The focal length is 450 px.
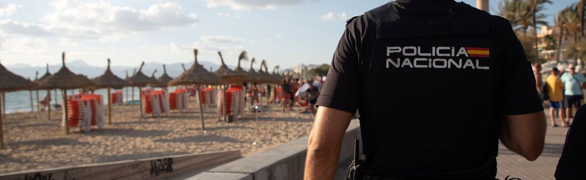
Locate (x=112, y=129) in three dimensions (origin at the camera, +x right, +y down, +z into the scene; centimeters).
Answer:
(-640, 141, 1577)

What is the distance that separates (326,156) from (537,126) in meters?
0.78

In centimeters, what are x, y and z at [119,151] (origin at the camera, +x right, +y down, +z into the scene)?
(-418, 148, 1077)

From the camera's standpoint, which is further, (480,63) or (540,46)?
(540,46)

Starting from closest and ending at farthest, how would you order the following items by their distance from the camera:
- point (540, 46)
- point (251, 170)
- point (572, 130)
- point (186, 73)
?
point (572, 130), point (251, 170), point (186, 73), point (540, 46)

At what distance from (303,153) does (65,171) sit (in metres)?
2.77

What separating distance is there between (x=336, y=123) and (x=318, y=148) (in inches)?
4.4

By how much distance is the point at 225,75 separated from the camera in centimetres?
2098

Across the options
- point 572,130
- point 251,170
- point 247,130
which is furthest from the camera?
point 247,130

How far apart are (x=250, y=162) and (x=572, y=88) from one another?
9.71m

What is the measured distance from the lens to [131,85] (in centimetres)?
2415

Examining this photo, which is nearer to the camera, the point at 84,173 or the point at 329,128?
the point at 329,128

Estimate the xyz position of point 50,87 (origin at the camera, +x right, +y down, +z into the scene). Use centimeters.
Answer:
(-857, -9, 1573)

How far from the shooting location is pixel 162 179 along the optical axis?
6.40m

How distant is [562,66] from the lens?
2942cm

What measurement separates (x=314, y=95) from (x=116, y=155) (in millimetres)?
7351

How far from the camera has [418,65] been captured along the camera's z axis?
1.59m

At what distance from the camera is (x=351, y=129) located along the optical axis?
21.7ft

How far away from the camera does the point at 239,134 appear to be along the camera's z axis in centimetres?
1309

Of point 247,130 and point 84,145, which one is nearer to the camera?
point 84,145

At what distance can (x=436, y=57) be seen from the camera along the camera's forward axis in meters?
1.59

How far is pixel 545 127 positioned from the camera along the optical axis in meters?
1.68

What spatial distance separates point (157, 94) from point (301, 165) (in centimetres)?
1606
